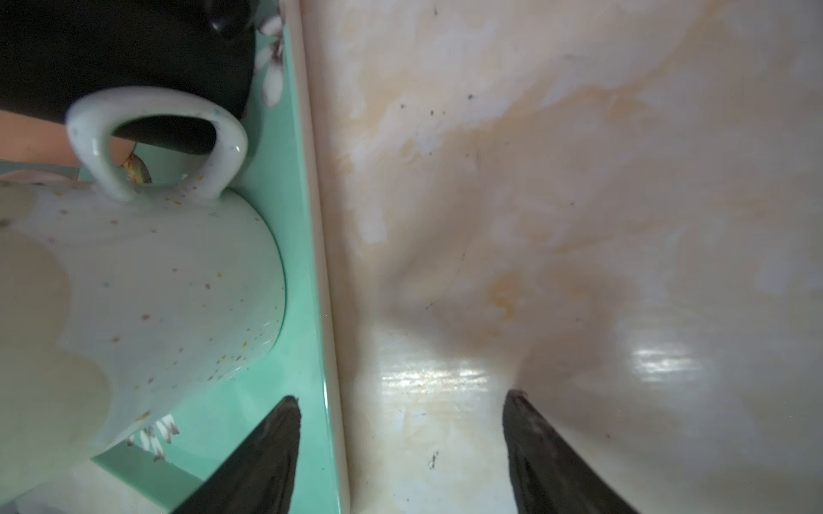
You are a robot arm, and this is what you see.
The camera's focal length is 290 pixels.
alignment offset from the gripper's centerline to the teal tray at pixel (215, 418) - 11.9 cm left and 8.6 cm down
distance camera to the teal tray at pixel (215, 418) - 18.4 cm
